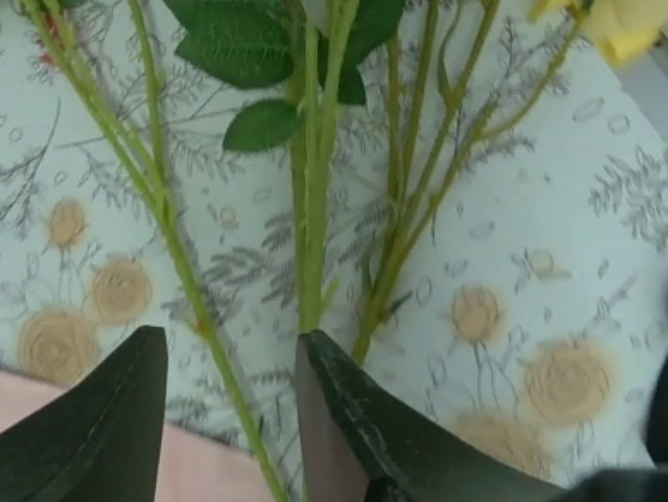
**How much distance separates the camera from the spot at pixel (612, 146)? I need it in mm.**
276 millimetres

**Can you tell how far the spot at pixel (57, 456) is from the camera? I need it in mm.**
79 millimetres

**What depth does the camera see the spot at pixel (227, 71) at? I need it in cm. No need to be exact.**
26 centimetres

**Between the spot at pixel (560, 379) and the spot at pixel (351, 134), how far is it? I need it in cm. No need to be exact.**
12 centimetres

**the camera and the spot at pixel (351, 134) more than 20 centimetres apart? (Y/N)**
Y

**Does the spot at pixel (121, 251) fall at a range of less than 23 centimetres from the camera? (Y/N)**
N

